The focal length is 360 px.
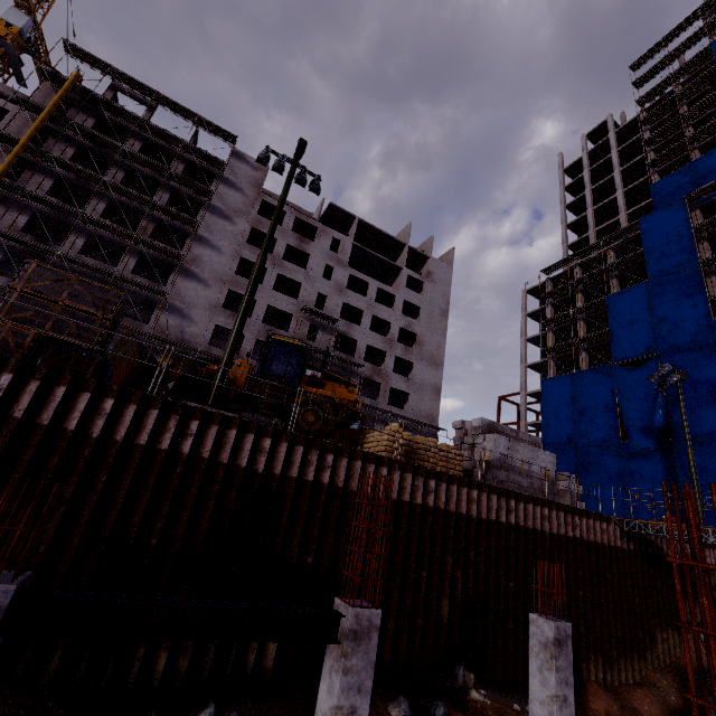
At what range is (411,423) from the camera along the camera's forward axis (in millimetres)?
41438

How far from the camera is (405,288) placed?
4691cm

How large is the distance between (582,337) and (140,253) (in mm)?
46076

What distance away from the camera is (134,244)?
32.3m

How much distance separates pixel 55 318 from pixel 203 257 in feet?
92.7

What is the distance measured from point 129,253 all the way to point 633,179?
212 feet

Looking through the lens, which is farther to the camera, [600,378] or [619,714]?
[600,378]

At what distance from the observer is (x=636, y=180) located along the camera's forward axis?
51.0 m

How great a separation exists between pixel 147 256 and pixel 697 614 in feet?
148

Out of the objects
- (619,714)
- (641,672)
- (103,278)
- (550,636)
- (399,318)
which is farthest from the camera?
(399,318)

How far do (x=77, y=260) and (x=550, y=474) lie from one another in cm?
3620

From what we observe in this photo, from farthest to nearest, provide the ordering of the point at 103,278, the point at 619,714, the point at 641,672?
the point at 103,278 → the point at 641,672 → the point at 619,714

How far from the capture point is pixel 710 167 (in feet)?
124

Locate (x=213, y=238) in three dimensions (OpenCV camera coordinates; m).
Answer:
(-14.63, -12.03, 36.16)

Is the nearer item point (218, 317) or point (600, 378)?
point (218, 317)

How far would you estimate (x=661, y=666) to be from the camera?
1570cm

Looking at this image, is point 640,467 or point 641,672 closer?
point 641,672

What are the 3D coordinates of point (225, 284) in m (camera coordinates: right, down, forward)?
(-13.15, -7.27, 35.50)

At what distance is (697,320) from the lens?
102ft

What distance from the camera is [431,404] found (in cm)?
4388

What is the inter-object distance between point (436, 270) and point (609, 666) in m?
44.0

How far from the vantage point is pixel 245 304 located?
460 inches

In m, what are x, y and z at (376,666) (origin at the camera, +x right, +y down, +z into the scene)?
(0.52, 8.71, 10.12)
